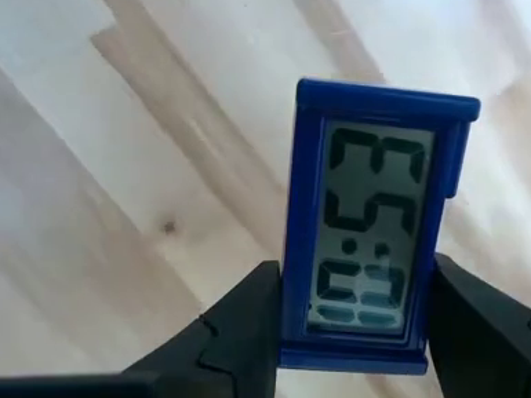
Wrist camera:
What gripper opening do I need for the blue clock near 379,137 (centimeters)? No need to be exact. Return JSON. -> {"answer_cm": 3}
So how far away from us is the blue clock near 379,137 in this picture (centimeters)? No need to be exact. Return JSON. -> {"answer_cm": 9}
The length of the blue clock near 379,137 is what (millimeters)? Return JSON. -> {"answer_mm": 59}
